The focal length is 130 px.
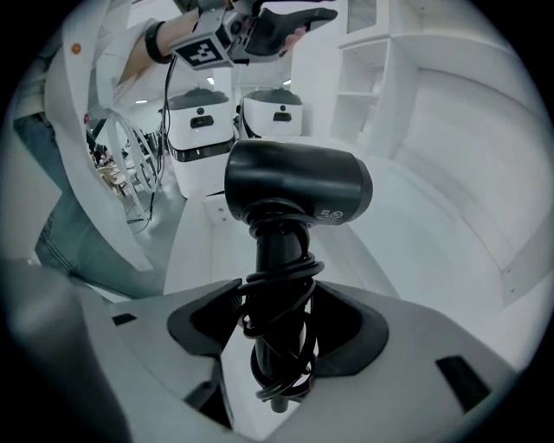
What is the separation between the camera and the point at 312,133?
1054 mm

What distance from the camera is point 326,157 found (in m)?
0.101

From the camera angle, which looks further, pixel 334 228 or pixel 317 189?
pixel 334 228

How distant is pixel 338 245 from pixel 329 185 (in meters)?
0.215

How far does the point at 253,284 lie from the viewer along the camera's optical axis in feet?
0.296

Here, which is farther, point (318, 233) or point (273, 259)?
point (318, 233)

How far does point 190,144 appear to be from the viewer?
0.795 meters

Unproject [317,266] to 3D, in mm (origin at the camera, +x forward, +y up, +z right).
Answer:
(96, -36, 32)

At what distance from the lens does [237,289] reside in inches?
3.71

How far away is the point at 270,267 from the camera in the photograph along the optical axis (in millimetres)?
95

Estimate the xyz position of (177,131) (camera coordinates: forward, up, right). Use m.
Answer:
(0.705, 0.633, -0.712)

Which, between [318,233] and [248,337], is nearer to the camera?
[248,337]

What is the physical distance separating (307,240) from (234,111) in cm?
126.9

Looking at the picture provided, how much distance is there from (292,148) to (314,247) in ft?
0.737

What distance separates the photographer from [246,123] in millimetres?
1074

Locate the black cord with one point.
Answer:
(279,291)

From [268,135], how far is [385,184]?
1062mm

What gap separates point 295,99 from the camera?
0.948m
